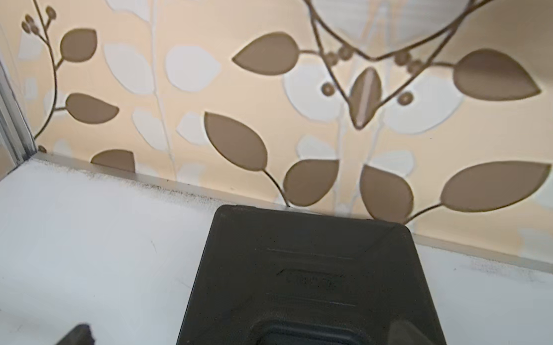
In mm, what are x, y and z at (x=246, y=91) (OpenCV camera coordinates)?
(-42, -101, 437)

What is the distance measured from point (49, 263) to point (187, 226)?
186mm

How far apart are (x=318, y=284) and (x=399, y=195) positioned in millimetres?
202

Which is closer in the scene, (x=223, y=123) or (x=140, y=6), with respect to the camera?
(x=140, y=6)

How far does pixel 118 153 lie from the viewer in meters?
0.552

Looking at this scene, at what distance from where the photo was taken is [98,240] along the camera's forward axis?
449 millimetres

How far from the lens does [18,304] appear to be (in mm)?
367

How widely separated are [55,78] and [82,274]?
0.295 meters

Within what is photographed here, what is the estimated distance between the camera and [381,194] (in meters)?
0.485

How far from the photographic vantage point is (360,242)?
0.377m

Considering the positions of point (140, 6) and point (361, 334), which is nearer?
point (361, 334)

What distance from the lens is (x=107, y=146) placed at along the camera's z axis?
21.54 inches

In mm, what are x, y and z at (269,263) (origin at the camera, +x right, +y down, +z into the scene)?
(-9, 88, 354)

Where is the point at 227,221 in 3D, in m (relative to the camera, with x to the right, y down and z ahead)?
(-0.060, 0.054, 0.397)

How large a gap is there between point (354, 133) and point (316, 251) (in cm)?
15.7

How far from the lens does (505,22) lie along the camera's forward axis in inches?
13.50

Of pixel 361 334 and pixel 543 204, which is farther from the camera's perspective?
pixel 543 204

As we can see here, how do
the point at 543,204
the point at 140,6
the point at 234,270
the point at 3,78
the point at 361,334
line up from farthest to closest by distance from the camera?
the point at 3,78, the point at 543,204, the point at 140,6, the point at 234,270, the point at 361,334

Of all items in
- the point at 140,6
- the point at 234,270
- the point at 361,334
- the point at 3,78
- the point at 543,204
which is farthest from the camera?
the point at 3,78

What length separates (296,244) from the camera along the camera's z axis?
1.215ft

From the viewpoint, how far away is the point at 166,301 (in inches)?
15.27

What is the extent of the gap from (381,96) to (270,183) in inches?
7.74

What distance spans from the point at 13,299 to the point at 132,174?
0.810 feet
